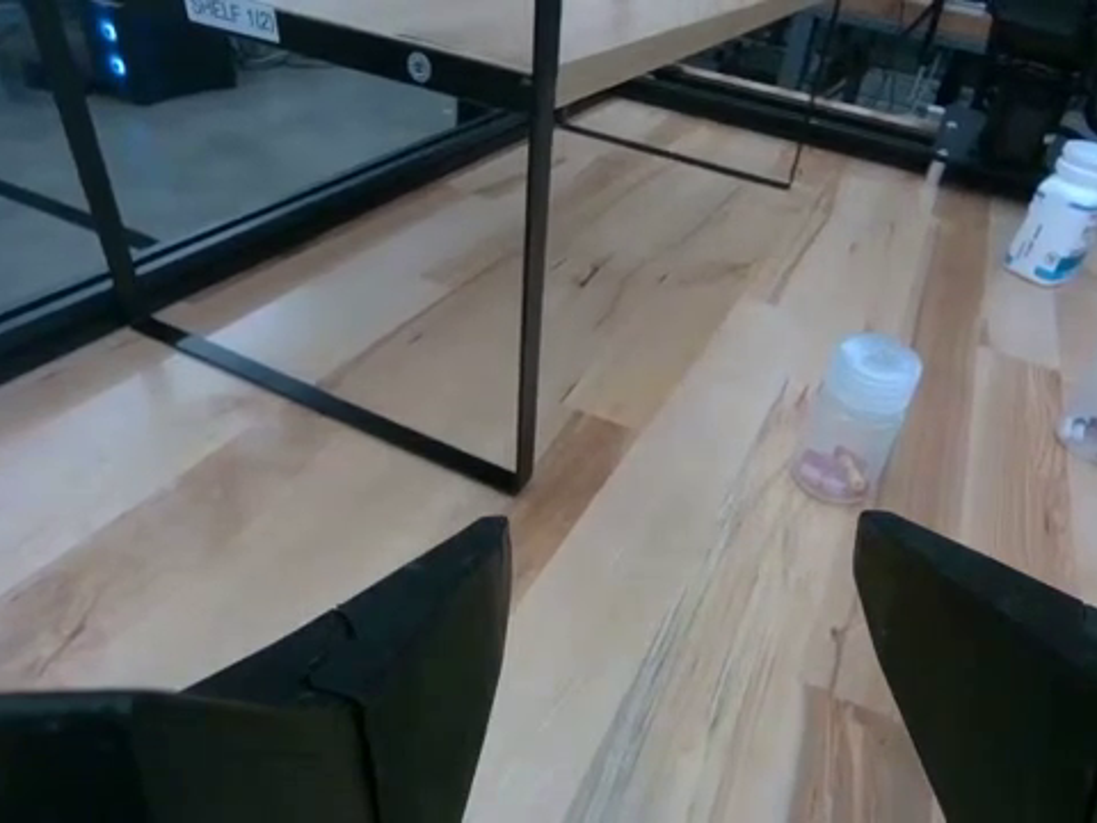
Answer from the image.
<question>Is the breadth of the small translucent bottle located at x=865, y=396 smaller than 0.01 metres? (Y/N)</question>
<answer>N</answer>
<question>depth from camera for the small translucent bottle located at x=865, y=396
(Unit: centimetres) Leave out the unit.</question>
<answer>27</answer>
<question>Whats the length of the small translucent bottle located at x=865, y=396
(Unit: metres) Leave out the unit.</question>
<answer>0.07</answer>
